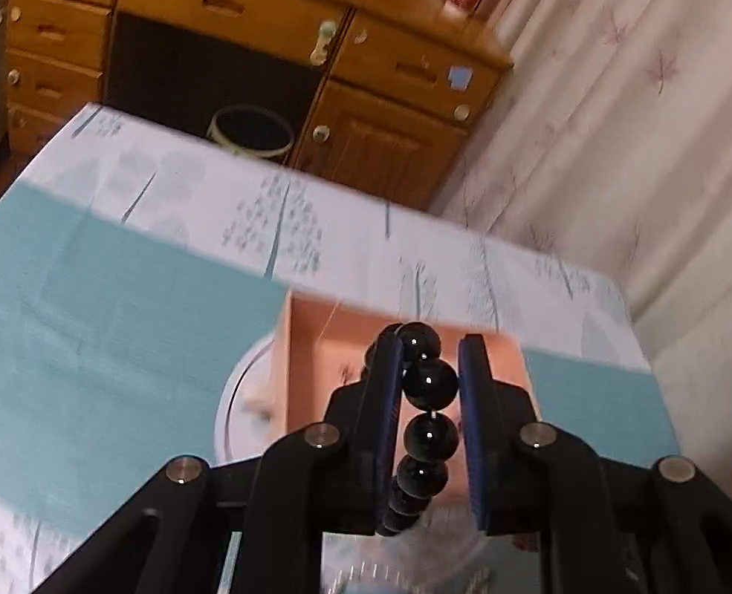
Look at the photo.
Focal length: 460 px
What's the camera's distance to the surface at (688, 10)?
443 mm
Guess how far the surface at (539, 29) is from the lens.
817 mm
What's the depth to the surface at (635, 434)?
400 mm
Based on this photo, what's the distance between the surface at (675, 223) and the surface at (227, 195)?
545 mm
